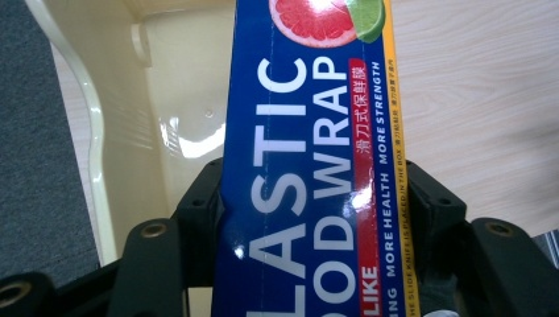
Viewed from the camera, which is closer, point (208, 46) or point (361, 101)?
point (361, 101)

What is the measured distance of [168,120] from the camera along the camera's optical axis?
36.7cm

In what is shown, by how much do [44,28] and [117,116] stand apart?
0.08m

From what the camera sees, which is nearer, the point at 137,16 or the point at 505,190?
the point at 137,16

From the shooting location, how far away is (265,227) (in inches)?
3.33

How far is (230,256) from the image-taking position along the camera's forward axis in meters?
0.08

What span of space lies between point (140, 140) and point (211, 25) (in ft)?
0.61

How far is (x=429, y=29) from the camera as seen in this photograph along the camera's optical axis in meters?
0.44

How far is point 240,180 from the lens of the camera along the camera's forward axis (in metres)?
0.09

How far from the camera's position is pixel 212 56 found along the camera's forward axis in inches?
15.05

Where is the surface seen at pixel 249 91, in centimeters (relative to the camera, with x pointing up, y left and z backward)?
(2.3, 1.0, -9.8)

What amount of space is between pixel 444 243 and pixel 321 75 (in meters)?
0.06

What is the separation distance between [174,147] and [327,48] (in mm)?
303

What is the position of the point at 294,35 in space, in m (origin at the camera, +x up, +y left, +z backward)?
(0.047, -0.006, -0.108)

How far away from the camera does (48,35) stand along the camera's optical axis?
193mm

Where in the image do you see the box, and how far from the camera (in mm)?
[310, 164], 90 mm

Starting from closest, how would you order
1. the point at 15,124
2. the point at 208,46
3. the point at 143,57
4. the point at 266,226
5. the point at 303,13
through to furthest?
the point at 266,226, the point at 303,13, the point at 143,57, the point at 208,46, the point at 15,124

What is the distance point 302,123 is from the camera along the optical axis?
94 millimetres
